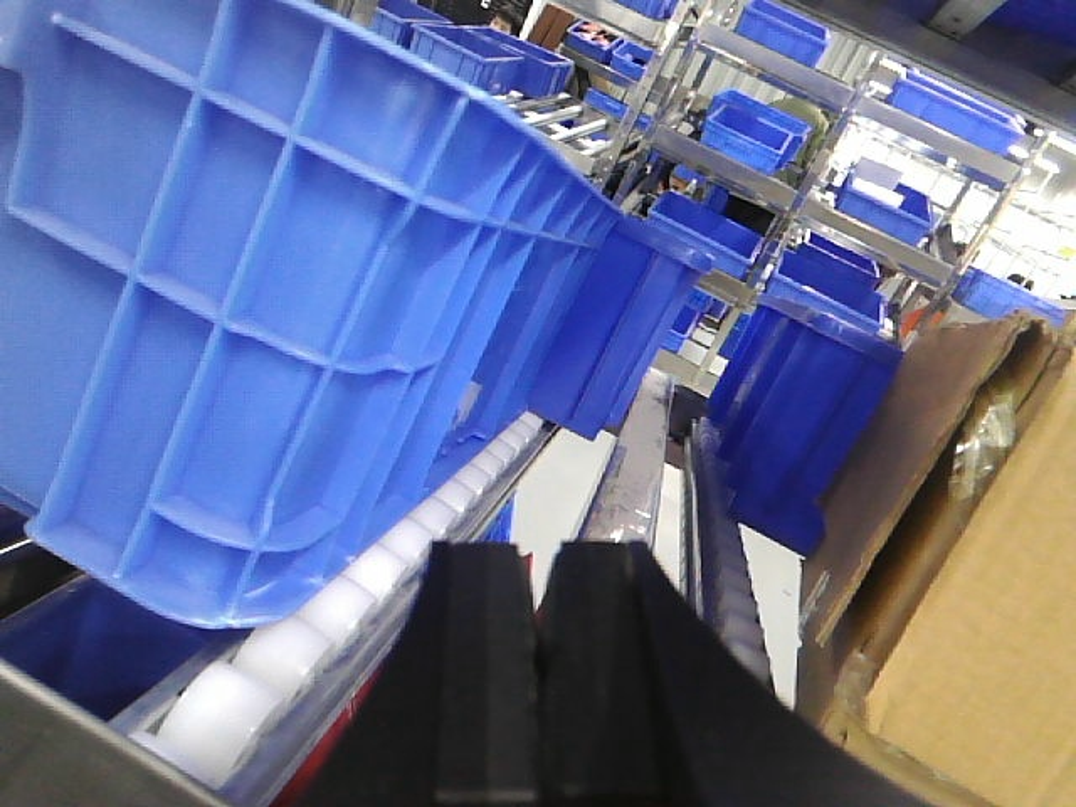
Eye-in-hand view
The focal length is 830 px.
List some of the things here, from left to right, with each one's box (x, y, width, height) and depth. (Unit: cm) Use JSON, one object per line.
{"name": "blue plastic bin", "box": [0, 0, 620, 627], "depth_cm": 20.1}
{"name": "blue plastic bin", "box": [528, 219, 185, 218], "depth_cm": 58.4}
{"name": "blue plastic bin", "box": [709, 293, 192, 262], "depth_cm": 58.7}
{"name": "brown cardboard box", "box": [799, 318, 277, 489], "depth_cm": 28.8}

